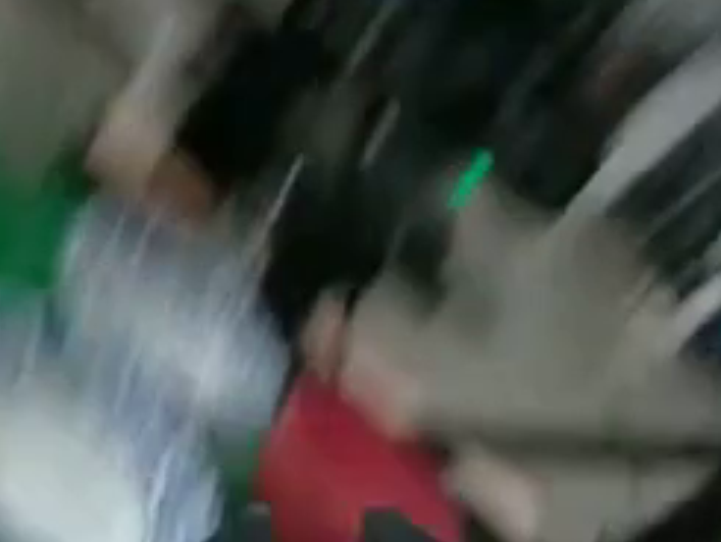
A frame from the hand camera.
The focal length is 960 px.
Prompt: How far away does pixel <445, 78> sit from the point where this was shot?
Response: 54.4cm

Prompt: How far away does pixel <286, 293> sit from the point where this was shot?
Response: 73.2cm

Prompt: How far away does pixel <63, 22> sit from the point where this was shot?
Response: 57.8cm

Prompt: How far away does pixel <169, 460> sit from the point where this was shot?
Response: 51.6cm

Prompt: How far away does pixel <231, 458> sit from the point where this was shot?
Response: 61.6cm

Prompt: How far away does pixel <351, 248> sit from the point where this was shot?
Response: 71.2cm

